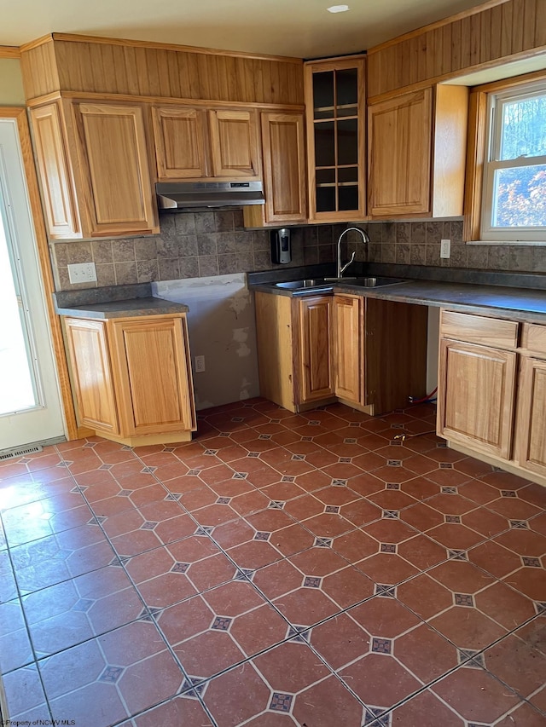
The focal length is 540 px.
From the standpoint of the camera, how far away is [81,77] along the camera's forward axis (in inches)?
120

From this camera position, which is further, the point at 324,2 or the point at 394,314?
the point at 394,314

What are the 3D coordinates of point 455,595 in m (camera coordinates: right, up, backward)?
(0.67, -0.86, -2.01)

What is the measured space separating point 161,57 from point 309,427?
8.12ft

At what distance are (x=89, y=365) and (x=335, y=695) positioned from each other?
2473 mm

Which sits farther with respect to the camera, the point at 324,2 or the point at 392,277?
the point at 392,277

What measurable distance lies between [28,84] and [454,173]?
2.59 metres

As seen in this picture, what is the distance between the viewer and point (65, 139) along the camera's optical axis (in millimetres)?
3084

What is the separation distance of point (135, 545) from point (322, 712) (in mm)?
1177

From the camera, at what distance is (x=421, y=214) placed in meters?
3.35

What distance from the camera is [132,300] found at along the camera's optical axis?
11.9 ft

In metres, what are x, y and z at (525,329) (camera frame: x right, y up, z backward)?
(1.17, 0.16, -2.52)

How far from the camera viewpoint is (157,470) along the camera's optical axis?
124 inches

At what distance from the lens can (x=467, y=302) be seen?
2816 millimetres

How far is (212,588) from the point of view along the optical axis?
2.12 m

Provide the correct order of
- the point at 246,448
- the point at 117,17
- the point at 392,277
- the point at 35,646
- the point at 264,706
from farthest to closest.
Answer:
the point at 392,277 → the point at 246,448 → the point at 117,17 → the point at 35,646 → the point at 264,706

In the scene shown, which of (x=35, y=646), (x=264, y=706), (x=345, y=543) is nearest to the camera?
(x=264, y=706)

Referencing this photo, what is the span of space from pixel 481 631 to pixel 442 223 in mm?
2604

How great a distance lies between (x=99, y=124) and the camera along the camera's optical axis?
10.3 feet

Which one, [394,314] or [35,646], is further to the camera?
[394,314]

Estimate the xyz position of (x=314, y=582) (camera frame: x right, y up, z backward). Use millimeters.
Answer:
(162, -857, -2119)

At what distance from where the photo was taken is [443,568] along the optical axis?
7.07 feet

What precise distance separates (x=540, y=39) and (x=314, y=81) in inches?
59.9
